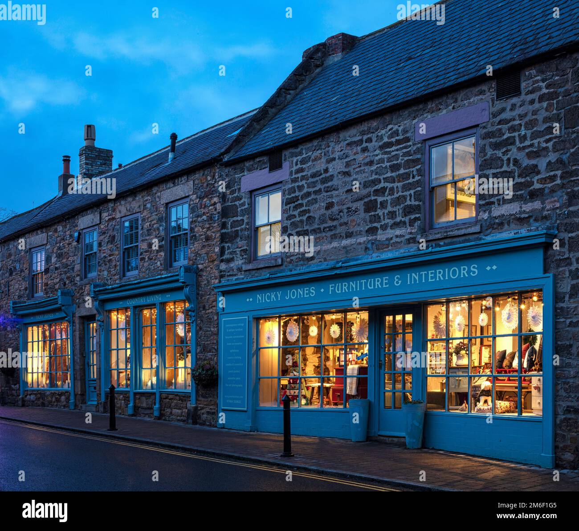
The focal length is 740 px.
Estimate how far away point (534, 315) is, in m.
10.98
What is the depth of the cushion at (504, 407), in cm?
1134.4
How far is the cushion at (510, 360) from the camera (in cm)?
1139.1
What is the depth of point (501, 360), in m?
11.52
